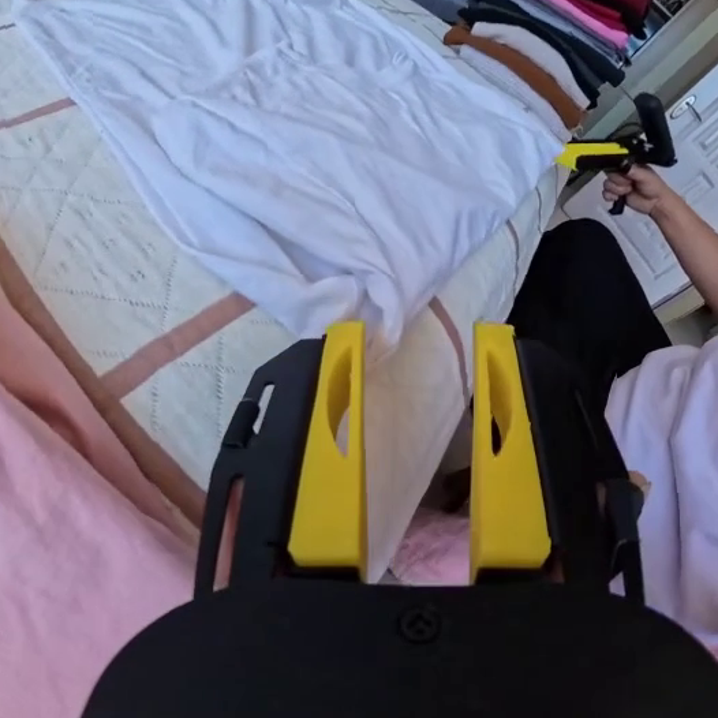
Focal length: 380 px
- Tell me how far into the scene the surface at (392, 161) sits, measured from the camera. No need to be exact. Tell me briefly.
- Its depth is about 32 cm.
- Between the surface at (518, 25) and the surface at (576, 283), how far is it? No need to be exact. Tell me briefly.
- roughly 62 cm
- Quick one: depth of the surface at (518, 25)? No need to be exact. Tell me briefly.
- Looks like 60 cm.
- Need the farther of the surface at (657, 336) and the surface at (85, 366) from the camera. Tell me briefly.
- The farther one is the surface at (657, 336).
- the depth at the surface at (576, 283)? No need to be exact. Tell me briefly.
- Somewhere near 59 cm.
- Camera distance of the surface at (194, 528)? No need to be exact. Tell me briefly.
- Maybe 15 cm.
